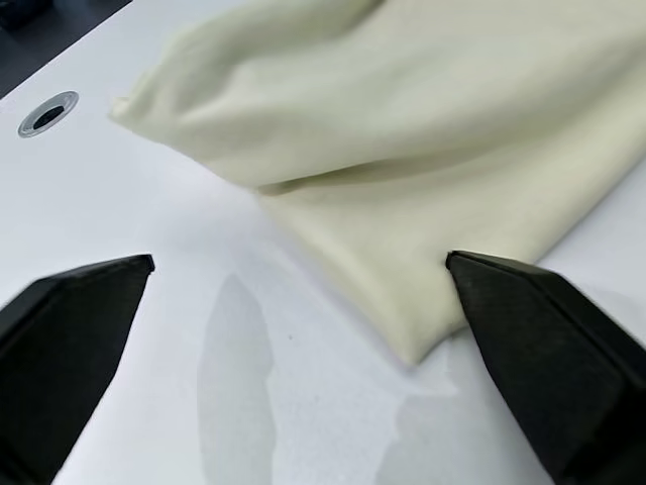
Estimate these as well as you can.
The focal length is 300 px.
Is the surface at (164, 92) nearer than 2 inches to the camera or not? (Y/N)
N
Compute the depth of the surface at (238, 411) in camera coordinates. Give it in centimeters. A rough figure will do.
11 centimeters
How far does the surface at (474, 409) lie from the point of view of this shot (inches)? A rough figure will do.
4 inches
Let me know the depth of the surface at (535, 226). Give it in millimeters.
100 millimeters
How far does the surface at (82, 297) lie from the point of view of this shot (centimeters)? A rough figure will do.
7 centimeters
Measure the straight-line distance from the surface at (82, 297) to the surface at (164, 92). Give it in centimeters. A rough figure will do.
8 centimeters
